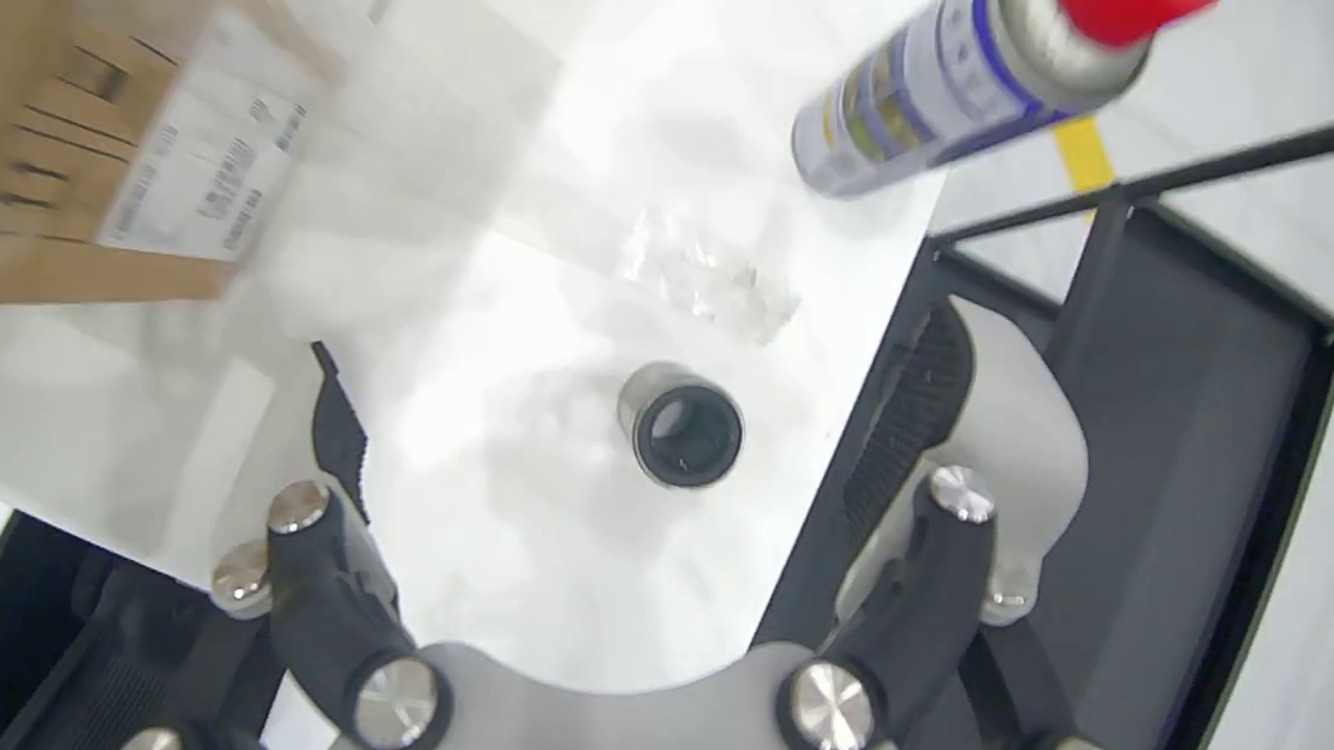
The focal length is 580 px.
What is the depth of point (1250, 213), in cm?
106.4
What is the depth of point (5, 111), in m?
0.135
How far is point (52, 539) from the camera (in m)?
0.551
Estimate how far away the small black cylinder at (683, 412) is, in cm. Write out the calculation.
Physical size ≈ 4.9 cm
Opposite edges: (651, 478), (702, 377)
Size in pixels = √((702 − 651)² + (478 − 377)²) = 113 px
Distance from the camera = focal length × physical size ÷ size in pixels = 580 × 4.9 ÷ 113 = 25.2 cm
